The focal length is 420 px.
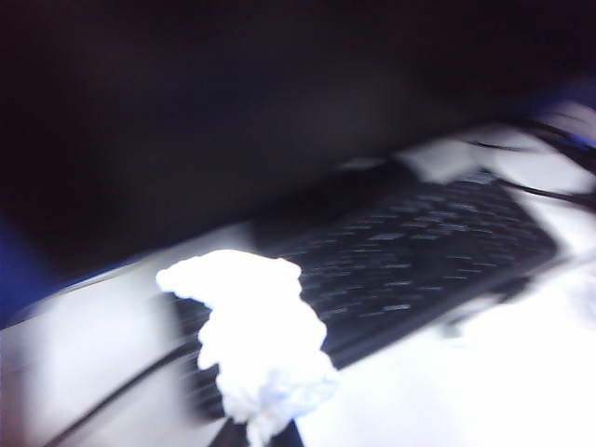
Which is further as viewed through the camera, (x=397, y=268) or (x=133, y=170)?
(x=397, y=268)

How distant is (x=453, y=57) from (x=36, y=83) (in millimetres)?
345

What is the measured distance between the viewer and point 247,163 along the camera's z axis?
381 millimetres

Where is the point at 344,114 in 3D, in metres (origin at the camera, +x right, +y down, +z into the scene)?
(0.036, -0.103, 0.393)

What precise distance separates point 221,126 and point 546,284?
380 millimetres

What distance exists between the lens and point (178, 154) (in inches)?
13.57

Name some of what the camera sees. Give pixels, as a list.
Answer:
- paper ball (256,330)

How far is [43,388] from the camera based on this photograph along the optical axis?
0.461 m

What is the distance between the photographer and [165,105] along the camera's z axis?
1.025ft

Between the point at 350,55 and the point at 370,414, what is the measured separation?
0.328 metres

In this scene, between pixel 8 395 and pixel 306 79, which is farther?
pixel 8 395

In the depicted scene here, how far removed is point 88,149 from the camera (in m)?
0.310

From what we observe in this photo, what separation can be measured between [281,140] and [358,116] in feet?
0.259

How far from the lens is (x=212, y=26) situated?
0.290 m

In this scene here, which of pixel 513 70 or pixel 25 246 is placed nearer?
pixel 25 246

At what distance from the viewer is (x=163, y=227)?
388 mm

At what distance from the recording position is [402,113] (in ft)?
1.392

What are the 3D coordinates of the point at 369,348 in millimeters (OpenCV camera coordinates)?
(66, 129, 440)
